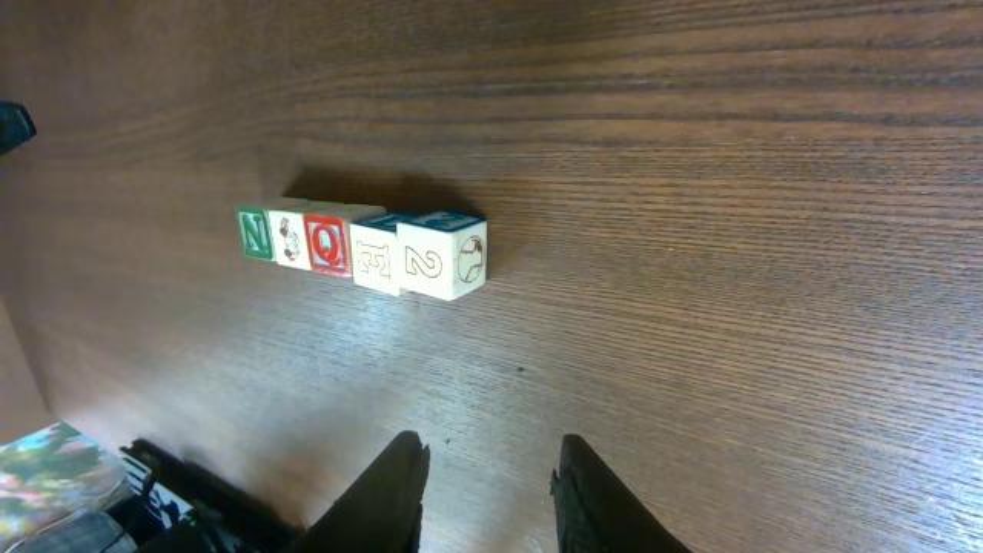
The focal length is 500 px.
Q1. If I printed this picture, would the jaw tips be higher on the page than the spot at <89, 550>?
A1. Yes.

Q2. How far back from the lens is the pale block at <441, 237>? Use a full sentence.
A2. The pale block at <441, 237> has a depth from the camera of 0.206 meters.

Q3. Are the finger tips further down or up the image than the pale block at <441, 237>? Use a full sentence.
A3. In the image, the finger tips appear further down.

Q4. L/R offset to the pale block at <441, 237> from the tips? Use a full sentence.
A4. With respect to the gripper tips, the lateral displacement of the pale block at <441, 237> is 0.020 meters to the left.

